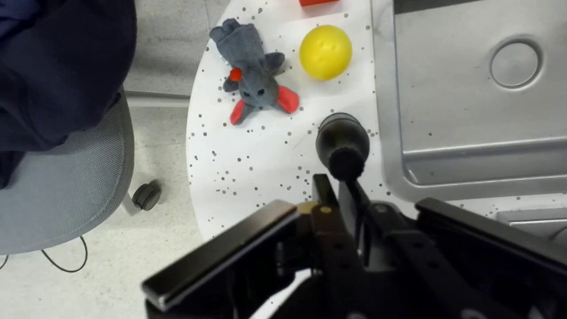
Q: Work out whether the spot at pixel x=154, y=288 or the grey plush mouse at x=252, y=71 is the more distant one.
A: The grey plush mouse at x=252, y=71 is further away.
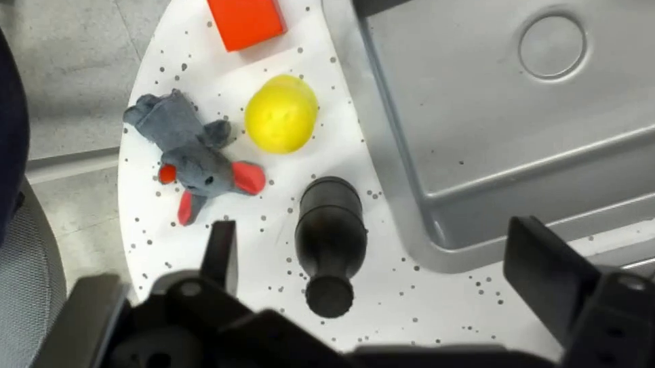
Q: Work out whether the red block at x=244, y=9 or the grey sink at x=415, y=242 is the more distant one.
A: The grey sink is further away.
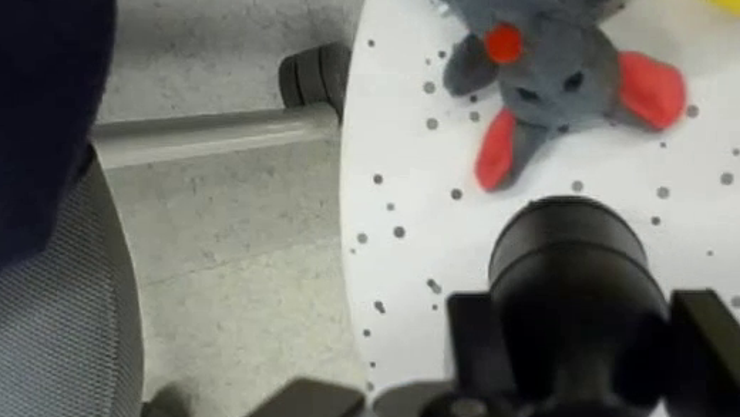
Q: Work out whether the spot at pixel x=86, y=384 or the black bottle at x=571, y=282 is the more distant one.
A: The spot at pixel x=86, y=384 is further away.
